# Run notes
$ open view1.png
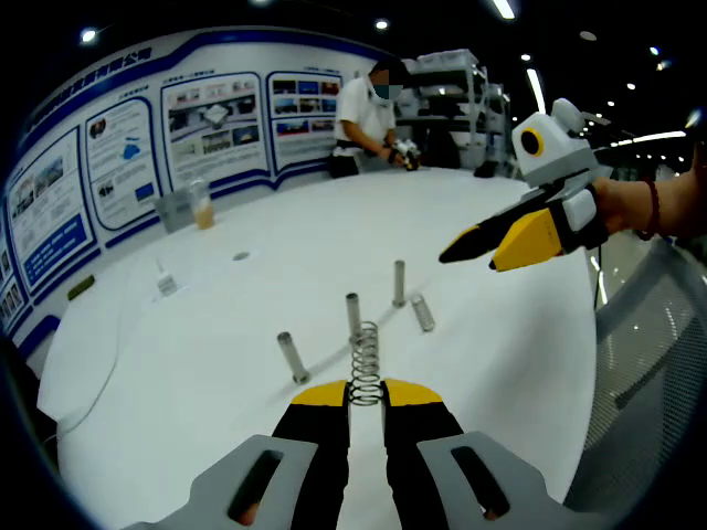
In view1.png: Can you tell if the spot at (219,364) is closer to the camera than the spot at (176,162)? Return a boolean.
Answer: true
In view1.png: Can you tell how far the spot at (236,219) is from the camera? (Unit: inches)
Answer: 28.5
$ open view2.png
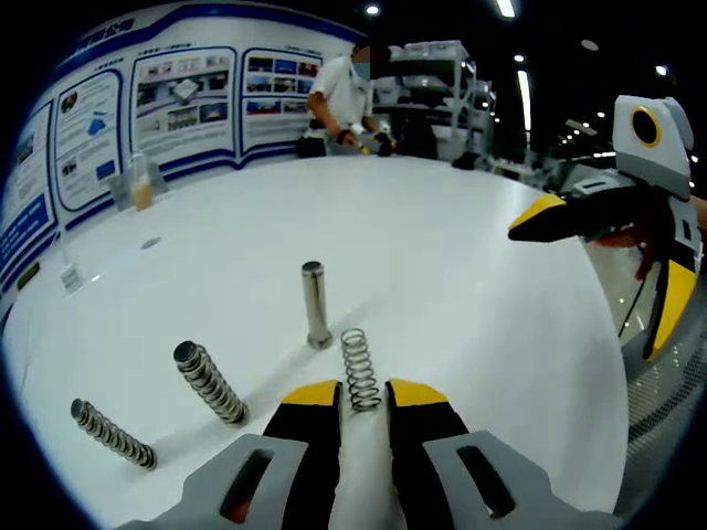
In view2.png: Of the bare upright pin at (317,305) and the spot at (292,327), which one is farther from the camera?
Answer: spot at (292,327)
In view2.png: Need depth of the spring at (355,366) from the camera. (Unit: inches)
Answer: 5.2
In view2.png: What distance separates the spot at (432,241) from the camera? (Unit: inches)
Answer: 11.3
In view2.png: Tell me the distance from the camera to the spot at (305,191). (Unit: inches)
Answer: 18.8
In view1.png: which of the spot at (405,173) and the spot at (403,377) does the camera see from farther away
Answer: spot at (405,173)
